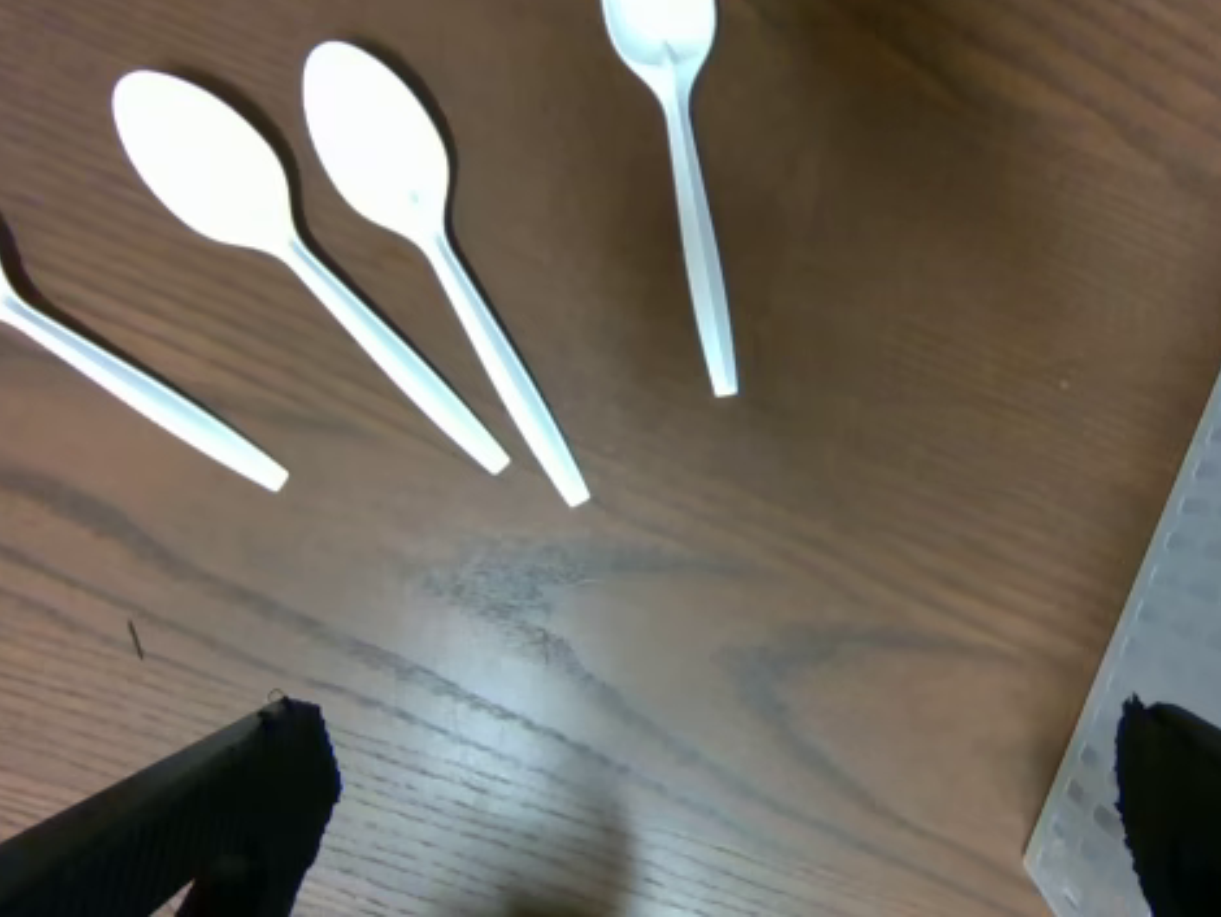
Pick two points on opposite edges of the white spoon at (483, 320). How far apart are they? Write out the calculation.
Physical size ≈ 17.0 cm
Edge pixels: (319, 46), (589, 496)
Size in the image = √((589 − 319)² + (496 − 46)²) = 525 px
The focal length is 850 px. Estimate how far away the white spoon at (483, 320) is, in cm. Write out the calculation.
Depth = focal length × physical size ÷ size in the image = 850 × 17.0 ÷ 525 = 27.5 cm
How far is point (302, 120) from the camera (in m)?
0.281
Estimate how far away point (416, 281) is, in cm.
28.6
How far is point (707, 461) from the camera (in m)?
0.296
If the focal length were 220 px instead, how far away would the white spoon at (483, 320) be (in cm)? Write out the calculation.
Depth = focal length × physical size ÷ size in the image = 220 × 17.0 ÷ 525 = 7.1 cm
